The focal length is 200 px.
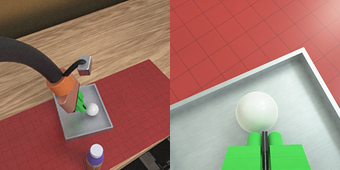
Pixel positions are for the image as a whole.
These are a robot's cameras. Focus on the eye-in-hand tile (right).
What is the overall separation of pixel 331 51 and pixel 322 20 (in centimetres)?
4.3

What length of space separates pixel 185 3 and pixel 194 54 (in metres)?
0.07

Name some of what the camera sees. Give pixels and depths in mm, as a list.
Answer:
- ball (256,112): 167 mm
- tray (299,120): 202 mm

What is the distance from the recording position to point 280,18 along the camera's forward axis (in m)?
0.24

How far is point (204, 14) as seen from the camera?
0.809ft

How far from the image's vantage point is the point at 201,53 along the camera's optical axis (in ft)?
0.76

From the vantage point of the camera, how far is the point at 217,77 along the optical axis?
0.22 m

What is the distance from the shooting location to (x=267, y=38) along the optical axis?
23.4 centimetres

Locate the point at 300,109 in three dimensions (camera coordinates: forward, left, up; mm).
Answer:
(206, -48, -26)

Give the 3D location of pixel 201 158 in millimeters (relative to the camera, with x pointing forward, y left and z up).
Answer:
(196, 53, -73)

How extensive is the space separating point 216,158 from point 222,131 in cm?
2.7

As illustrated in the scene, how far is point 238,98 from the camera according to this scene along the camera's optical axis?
0.21 m

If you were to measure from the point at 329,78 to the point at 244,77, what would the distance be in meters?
0.10

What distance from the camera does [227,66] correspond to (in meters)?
0.23

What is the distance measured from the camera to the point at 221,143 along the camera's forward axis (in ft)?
0.65
